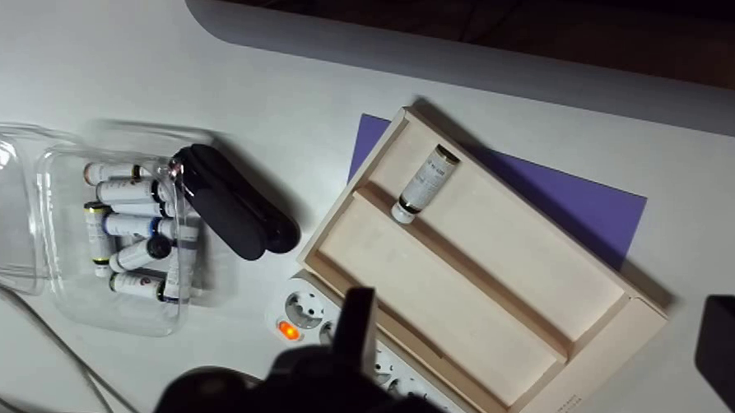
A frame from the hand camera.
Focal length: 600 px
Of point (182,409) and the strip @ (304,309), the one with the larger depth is the strip @ (304,309).
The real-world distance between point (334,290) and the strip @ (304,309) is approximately 43 mm.
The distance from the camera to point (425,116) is 529 mm.
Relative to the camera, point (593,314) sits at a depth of 514 mm.
